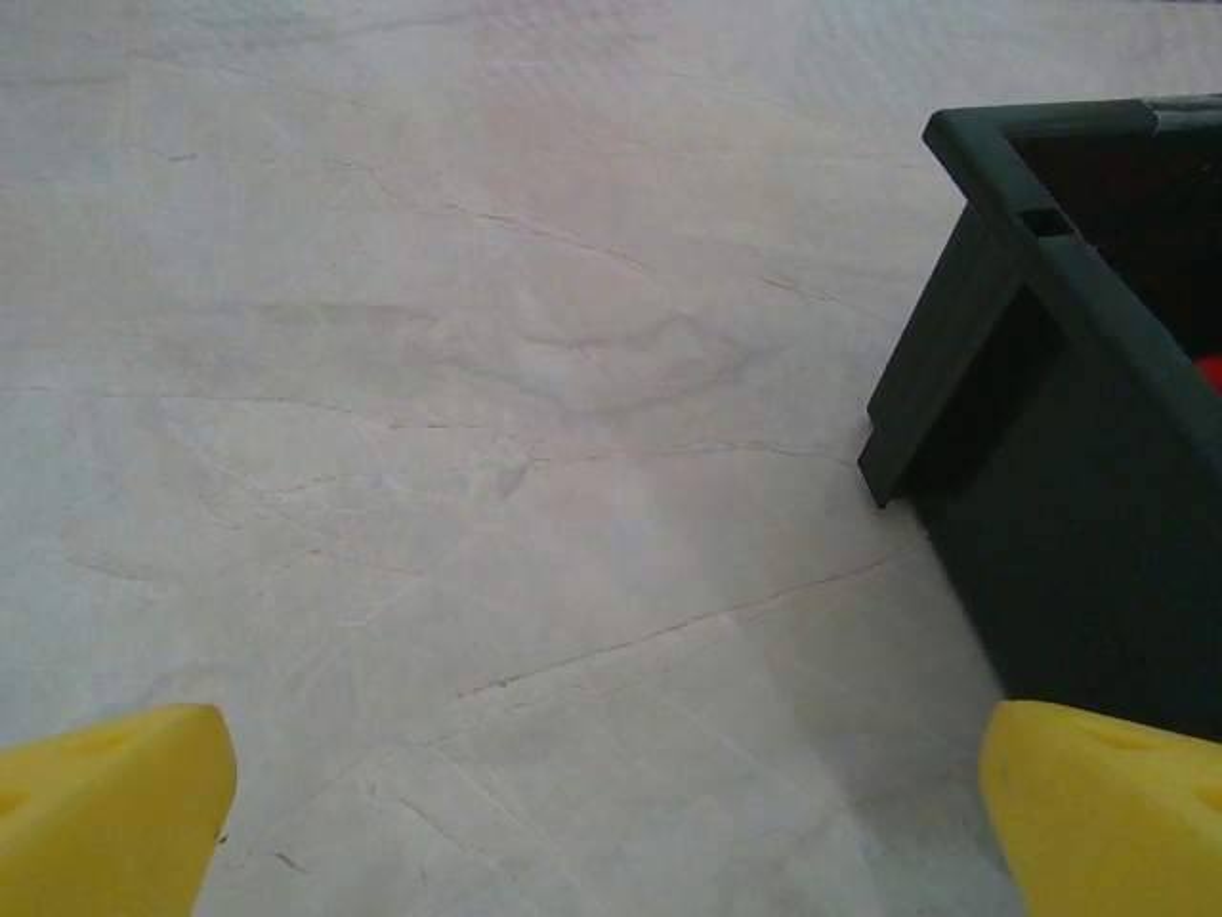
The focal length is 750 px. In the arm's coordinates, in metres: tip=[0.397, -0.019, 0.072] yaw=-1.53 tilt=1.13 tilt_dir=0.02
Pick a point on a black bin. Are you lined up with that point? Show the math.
Black bin: at (1070, 440)
Where the gripper would land if lowered vertically: (589, 842)
Error right in the picture ~ 0.075 m
Error up in the picture ~ 0.047 m
Picture right, in the arm's axes = (cos(yaw), sin(yaw)) = (cos(-1.53), sin(-1.53)) = (0.041, -0.999)
Picture up, in the arm's axes = (-sin(yaw), cos(yaw)) = (0.999, 0.041)
Move = error right * picture right + error up * picture up = 0.075 * (0.041, -0.999) + 0.047 * (0.999, 0.041) = (0.050, -0.073) m
New position = tip + move = (0.397, -0.019) + (0.050, -0.073) = (0.447, -0.092) m
Distance to move = sqrt(0.050**2 + (-0.073)**2) = 0.088 m
Lined up (within 0.02 m)? 0.088 >= 0.02, so no
